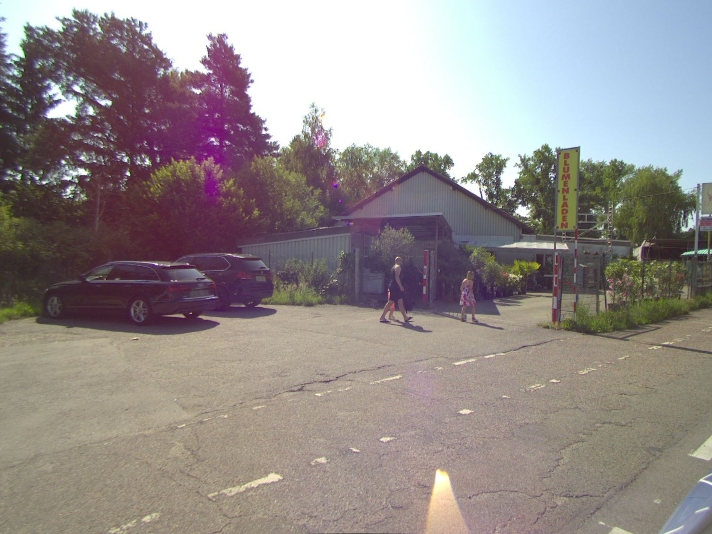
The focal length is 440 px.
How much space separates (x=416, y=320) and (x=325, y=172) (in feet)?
110

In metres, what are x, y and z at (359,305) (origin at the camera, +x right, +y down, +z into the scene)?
(0.14, 1.31, 15.78)

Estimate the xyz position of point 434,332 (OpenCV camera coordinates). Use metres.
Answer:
(1.81, 1.46, 10.15)

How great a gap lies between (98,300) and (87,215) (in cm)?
1741

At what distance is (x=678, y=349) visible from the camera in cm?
825

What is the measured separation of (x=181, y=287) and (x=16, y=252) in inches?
255

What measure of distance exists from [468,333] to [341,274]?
393 inches

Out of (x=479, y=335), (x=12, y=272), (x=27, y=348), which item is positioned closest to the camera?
(x=27, y=348)

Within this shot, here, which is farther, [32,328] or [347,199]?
[347,199]

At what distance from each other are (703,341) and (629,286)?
6.16 m

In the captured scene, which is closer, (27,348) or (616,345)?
(27,348)

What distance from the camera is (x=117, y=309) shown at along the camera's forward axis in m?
10.8

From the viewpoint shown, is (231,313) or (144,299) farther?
(231,313)

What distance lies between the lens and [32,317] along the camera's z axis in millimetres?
11510

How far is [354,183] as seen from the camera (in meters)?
45.1

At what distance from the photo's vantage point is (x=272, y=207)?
24.7 m

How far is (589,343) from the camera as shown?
29.2 feet

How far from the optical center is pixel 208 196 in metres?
19.9

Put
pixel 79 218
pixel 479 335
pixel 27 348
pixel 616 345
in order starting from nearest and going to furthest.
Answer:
pixel 27 348, pixel 616 345, pixel 479 335, pixel 79 218

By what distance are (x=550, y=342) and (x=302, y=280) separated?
33.7ft

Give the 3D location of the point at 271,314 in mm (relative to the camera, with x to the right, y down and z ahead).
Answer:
(-2437, 1323, 12750)

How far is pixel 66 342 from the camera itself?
8.20 metres

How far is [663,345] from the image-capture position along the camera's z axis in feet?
28.3
